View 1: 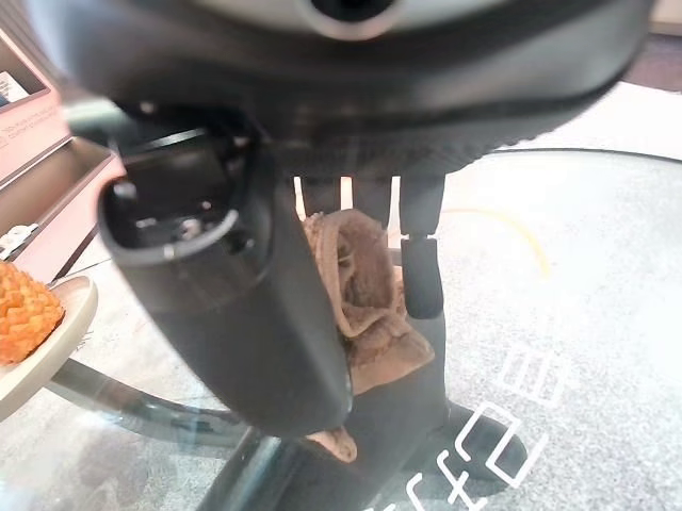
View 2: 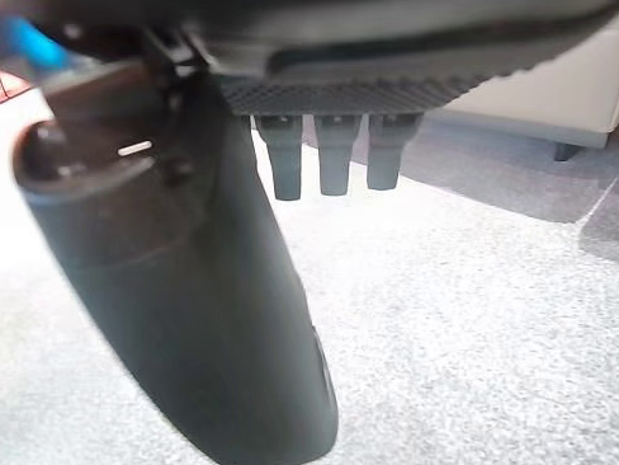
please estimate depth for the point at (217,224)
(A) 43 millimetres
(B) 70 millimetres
B
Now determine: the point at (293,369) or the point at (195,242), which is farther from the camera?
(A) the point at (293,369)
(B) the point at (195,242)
A
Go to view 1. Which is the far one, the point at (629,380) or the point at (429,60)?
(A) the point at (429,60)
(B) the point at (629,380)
B
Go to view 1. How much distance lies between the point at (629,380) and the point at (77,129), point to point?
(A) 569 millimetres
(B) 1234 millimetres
A
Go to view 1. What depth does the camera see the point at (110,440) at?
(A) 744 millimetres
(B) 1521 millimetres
A
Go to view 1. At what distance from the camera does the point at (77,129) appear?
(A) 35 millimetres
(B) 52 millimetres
B
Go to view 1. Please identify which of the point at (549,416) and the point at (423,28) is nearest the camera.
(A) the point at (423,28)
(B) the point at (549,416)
A
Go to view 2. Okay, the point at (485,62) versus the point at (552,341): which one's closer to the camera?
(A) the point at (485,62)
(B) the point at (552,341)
A
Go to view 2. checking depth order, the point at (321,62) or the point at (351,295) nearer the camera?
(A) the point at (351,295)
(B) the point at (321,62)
B
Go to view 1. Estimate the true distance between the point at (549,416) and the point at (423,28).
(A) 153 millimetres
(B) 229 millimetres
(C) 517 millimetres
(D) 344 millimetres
C
